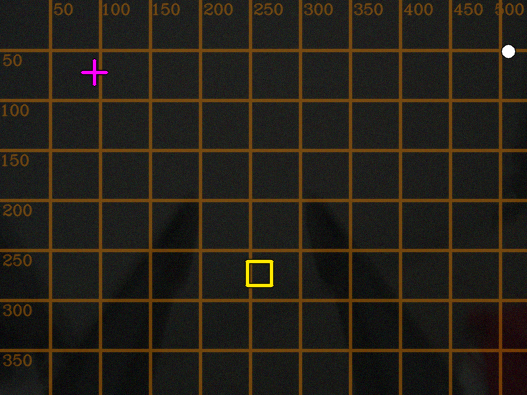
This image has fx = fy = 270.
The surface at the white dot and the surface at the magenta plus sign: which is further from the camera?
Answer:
The surface at the white dot.
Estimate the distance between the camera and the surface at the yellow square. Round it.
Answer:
Approximately 62 centimeters.
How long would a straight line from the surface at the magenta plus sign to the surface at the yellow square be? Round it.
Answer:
Approximately 51 centimeters.
